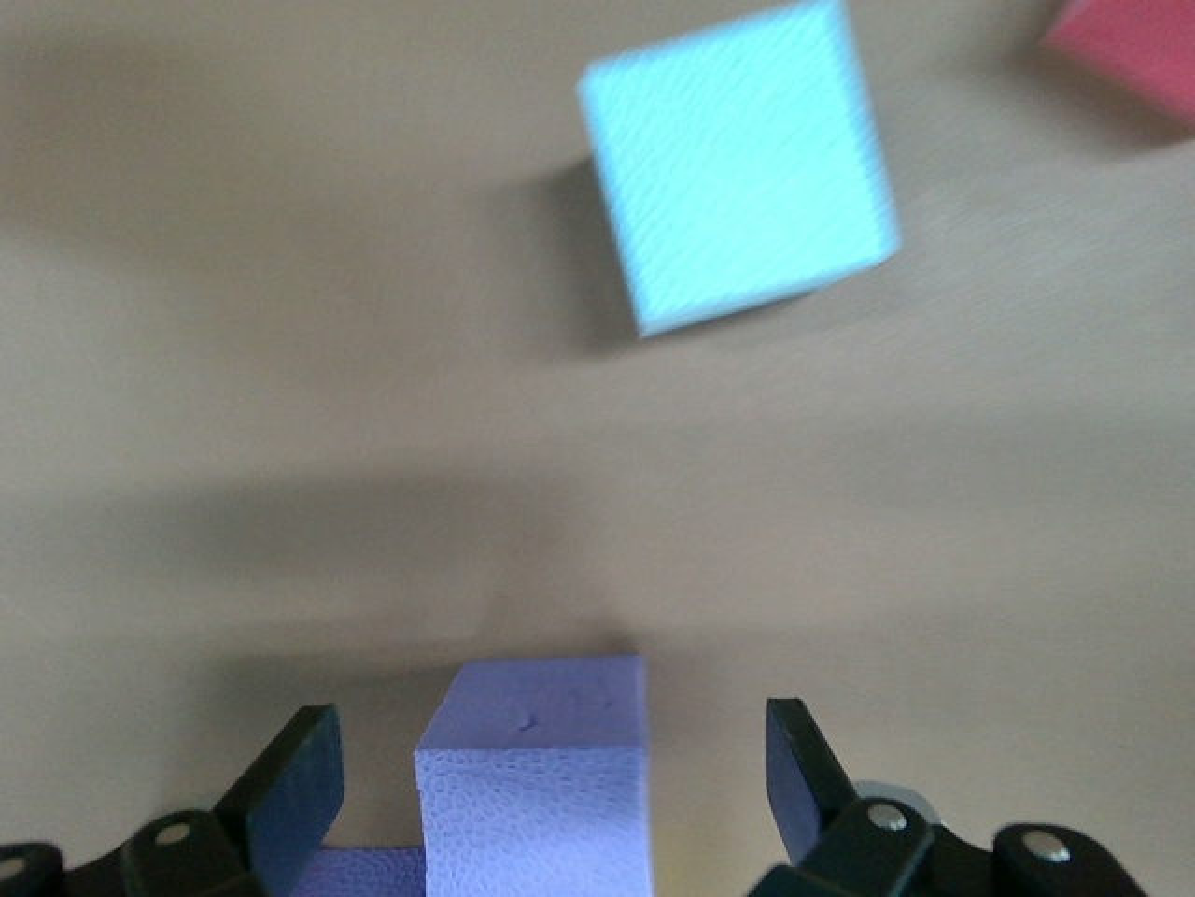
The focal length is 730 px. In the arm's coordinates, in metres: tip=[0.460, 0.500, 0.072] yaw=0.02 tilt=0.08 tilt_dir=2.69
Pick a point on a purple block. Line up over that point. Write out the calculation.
Purple block: at (536, 776)
Spot straight below the gripper: (583, 614)
Gap right in the picture ≈ -0.007 m
Gap up in the picture ≈ -0.023 m
Picture right, in the arm's axes = (cos(yaw), sin(yaw)) = (cos(0.02), sin(0.02)) = (1.000, 0.020)
Picture up, in the arm's axes = (-sin(yaw), cos(yaw)) = (-0.020, 1.000)
Move = gap right × picture right + gap up × picture up = -0.007 × (1.000, 0.020) + (-0.023) × (-0.020, 1.000) = (-0.007, -0.023) m
Goal = tip + move = (0.460, 0.500) + (-0.007, -0.023) = (0.453, 0.477) m
Distance to move = √((-0.007)² + (-0.023)²) = 0.024 m
Lined up to begin with (within 0.02 m)? 0.024 ≥ 0.02, so no
